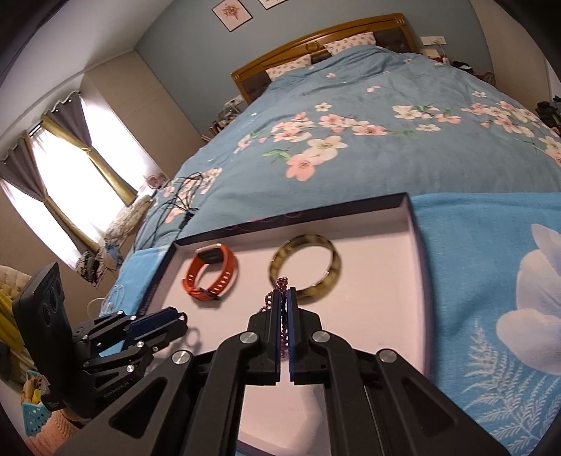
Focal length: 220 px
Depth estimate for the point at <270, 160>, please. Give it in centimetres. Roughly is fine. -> 46
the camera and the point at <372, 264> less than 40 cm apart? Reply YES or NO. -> YES.
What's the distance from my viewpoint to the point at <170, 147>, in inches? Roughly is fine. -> 86
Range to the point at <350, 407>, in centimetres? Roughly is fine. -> 4
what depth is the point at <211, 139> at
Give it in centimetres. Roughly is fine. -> 255
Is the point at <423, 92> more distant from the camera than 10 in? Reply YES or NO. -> YES.
